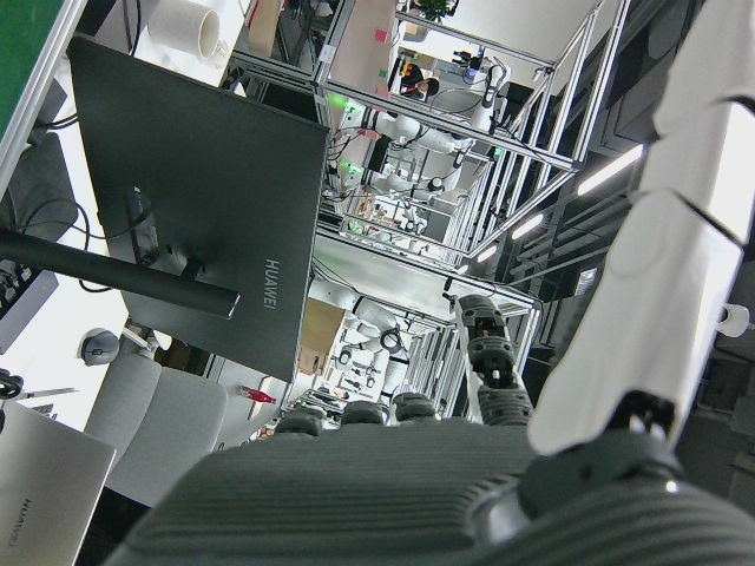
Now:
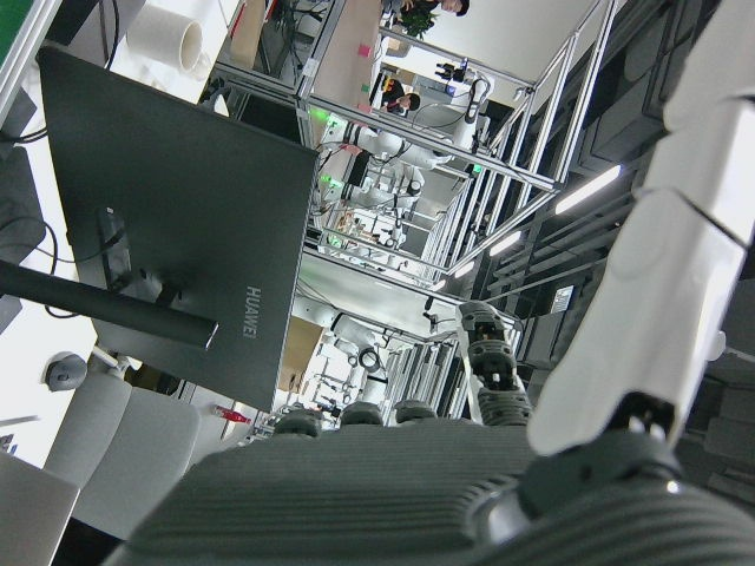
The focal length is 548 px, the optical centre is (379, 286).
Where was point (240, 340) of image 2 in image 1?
[261, 311]
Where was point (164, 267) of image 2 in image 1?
[188, 242]
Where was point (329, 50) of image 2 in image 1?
[346, 35]
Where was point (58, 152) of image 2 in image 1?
[88, 135]
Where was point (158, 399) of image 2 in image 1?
[187, 378]
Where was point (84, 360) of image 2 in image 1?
[116, 336]
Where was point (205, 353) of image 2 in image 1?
[229, 322]
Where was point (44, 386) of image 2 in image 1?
[80, 360]
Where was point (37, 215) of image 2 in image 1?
[69, 197]
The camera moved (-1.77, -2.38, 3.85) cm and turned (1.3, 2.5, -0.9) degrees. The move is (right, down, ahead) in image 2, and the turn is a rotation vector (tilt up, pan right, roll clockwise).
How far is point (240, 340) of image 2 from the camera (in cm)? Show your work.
Same point in image 1: (261, 311)
Lens distortion: small
Corrected for the turn = (261, 311) rotated by (-1.3, -2.5, 0.9) degrees = (235, 322)
Disparity in y = 322 - 340 = -18 px
Pixels from centre = 322 - 286 = 36 px
Depth = (focal length × move down - pixels from centre × move ahead) / disparity = (548 × (-2.38) - 36 × 3.85) / (-18) = (-1304.24 - 138.6) / (-18) = -1442.84 / (-18) = 80.2 cm
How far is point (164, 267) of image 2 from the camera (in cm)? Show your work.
Same point in image 1: (188, 242)
Lens distortion: small
Corrected for the turn = (188, 242) rotated by (-1.3, -2.5, 0.9) degrees = (162, 251)
Disparity in y = 251 - 267 = -16 px
Pixels from centre = 251 - 286 = -35 px
Depth = (focal length × move down - pixels from centre × move ahead) / disparity = (548 × (-2.38) - (-35) × 3.85) / (-16) = (-1304.24 - (-134.75)) / (-16) = -1169.49 / (-16) = 73.1 cm
